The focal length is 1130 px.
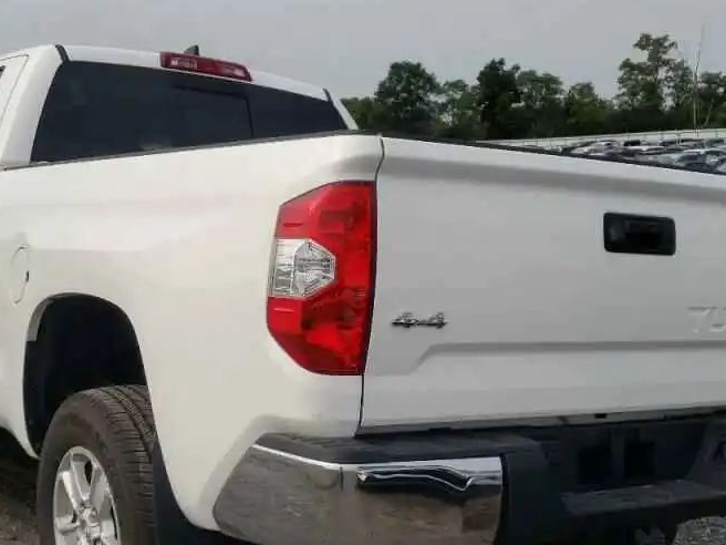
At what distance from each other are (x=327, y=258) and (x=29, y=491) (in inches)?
125

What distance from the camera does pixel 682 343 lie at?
3.24m

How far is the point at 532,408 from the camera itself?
2.89 m

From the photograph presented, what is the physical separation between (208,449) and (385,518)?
52cm

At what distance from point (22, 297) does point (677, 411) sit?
211 cm

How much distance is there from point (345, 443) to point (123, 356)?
1.46m

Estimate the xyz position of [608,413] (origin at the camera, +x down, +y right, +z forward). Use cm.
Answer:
(38, 67, 307)

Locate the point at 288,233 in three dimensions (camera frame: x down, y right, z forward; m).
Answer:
(-0.09, -0.17, 2.62)

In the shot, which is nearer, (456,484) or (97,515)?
(456,484)

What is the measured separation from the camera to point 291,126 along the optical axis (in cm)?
512

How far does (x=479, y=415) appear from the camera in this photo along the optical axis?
2.79 m

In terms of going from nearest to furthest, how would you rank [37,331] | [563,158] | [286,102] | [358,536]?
[358,536]
[563,158]
[37,331]
[286,102]

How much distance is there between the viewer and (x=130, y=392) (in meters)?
3.30

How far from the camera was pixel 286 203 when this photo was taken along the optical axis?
2633mm

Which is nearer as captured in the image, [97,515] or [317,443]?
[317,443]

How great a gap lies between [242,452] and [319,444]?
22 cm

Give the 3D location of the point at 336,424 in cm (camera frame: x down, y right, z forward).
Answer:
(35, -6, 259)

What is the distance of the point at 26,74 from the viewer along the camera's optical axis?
450 centimetres

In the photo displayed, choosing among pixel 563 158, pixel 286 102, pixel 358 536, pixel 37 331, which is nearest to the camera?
pixel 358 536

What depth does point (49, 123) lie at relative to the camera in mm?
4414

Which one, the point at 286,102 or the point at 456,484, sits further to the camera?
the point at 286,102

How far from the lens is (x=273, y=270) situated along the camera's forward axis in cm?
263

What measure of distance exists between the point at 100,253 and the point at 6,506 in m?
2.15
